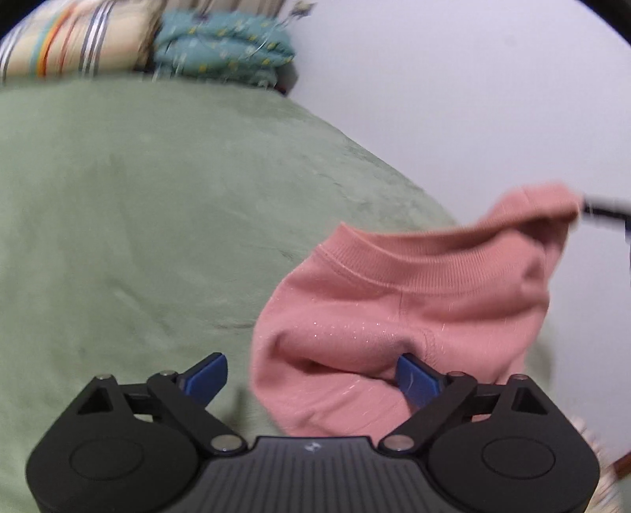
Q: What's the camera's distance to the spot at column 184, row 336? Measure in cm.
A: It's 19.9 cm away.
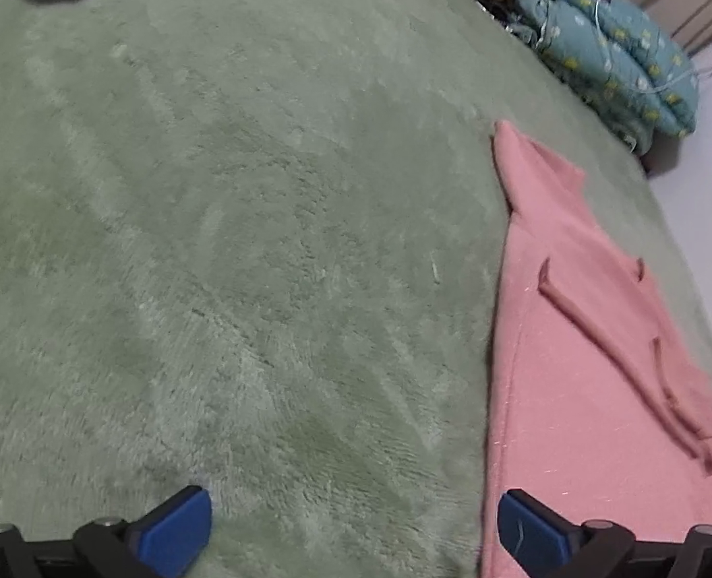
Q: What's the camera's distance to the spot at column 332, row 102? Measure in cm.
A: It's 30.4 cm away.
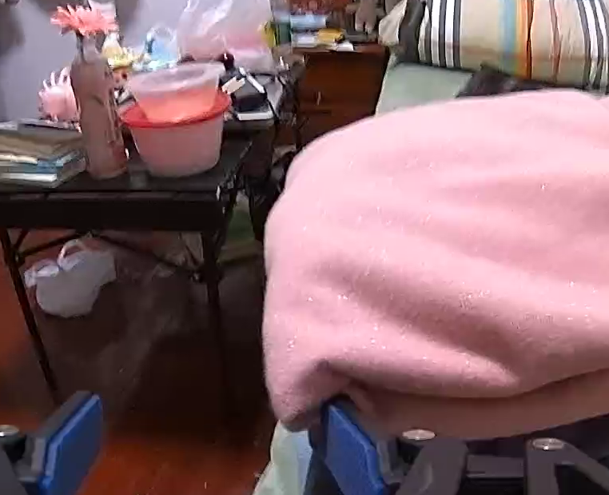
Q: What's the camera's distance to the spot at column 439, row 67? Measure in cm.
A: It's 143.0 cm away.
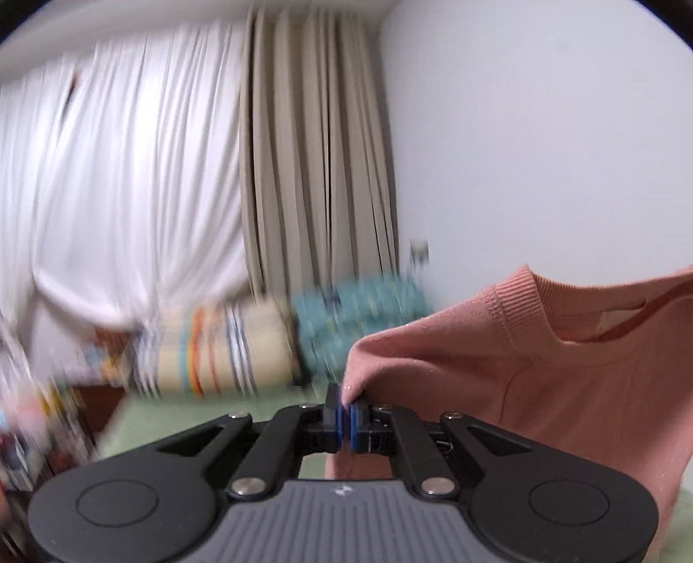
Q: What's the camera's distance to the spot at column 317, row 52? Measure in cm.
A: It's 139.5 cm away.
